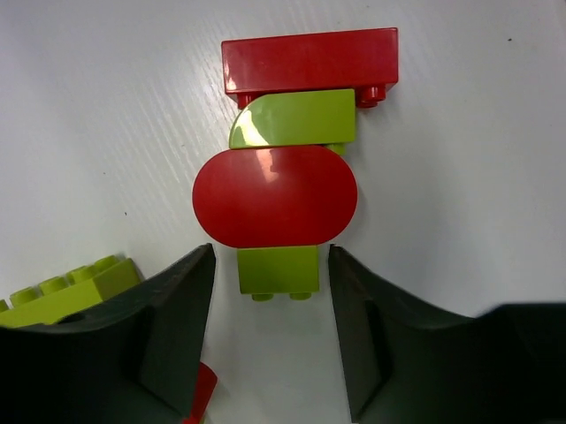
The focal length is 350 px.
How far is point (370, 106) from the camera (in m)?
0.145
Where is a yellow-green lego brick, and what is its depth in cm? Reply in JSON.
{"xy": [303, 118], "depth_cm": 12.7}
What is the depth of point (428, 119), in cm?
15.1
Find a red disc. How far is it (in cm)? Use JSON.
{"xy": [278, 196], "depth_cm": 13.1}
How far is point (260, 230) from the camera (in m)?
0.133
